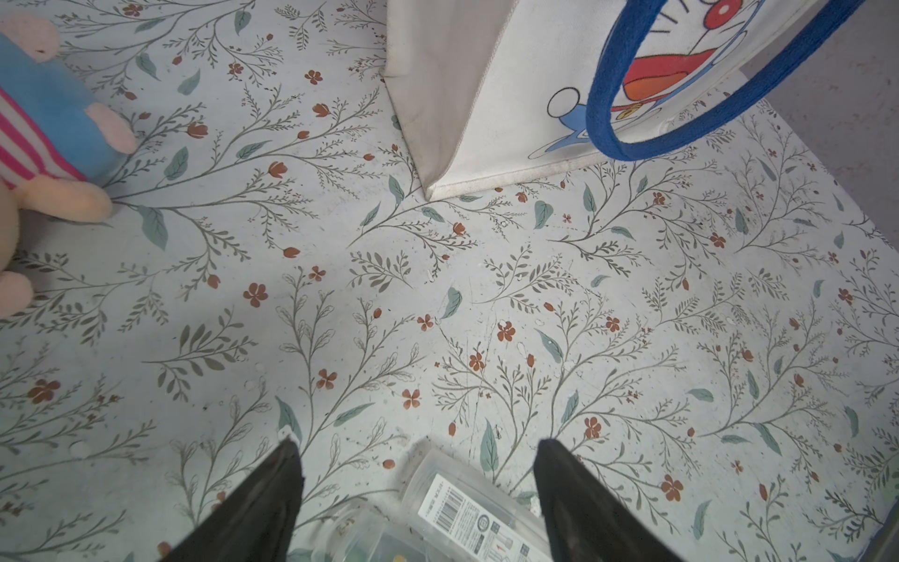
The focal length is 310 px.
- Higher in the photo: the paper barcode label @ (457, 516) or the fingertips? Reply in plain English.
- The fingertips are higher in the photo.
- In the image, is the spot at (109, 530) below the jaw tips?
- Yes.
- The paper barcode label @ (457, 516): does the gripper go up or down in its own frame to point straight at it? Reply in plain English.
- In gripper coordinates, pointing straight at the paper barcode label @ (457, 516) requires the gripper to move down.
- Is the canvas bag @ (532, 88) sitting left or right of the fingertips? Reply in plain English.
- With the gripper as reference, the canvas bag sits to the right.
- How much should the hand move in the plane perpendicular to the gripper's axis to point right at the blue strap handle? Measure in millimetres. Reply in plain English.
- Relative to where the gripper currently aims, the blue strap handle lies 101 millimetres right and 123 millimetres up.
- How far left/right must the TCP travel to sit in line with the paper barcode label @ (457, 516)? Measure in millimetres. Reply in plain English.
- Measured sideways from the fingers, the position of the paper barcode label @ (457, 516) is 18 millimetres right.
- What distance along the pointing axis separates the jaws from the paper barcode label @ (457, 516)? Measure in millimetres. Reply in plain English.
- Moving straight along its axis, the tool tip reaches the level of the paper barcode label @ (457, 516) after 49 millimetres.
